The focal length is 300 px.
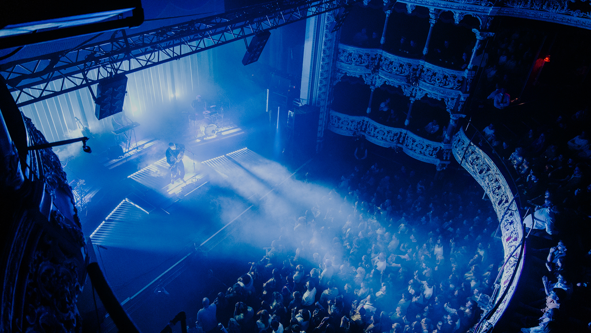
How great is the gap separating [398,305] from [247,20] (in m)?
8.32

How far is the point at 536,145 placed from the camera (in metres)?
8.17

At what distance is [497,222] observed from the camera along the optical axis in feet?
29.9

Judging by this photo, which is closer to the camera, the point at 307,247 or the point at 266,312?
the point at 266,312

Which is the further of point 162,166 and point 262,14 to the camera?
point 162,166

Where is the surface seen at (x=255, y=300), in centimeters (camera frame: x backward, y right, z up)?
(-759, -104, -343)

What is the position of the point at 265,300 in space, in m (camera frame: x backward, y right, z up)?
(-7.48, -0.75, -3.39)

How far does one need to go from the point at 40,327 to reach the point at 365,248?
7.91 meters

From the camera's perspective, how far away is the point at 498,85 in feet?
34.3

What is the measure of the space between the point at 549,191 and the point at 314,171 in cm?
861

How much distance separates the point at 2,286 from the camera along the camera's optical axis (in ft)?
5.20

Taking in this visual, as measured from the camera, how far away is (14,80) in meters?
5.56

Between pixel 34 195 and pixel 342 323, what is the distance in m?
6.12

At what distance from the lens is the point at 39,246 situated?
7.21ft

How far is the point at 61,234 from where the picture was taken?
256 centimetres

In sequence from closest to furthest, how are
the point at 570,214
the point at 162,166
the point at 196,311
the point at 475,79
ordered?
the point at 570,214, the point at 196,311, the point at 475,79, the point at 162,166

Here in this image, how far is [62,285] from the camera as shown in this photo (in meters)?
2.33

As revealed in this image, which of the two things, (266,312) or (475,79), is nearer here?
(266,312)

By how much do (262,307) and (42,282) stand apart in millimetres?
5900

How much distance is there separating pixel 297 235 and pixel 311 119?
19.7ft

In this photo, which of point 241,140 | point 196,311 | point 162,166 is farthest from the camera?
point 241,140

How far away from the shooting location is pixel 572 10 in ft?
23.4

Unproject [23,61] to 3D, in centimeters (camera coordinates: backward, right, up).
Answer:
(-542, -498, 192)
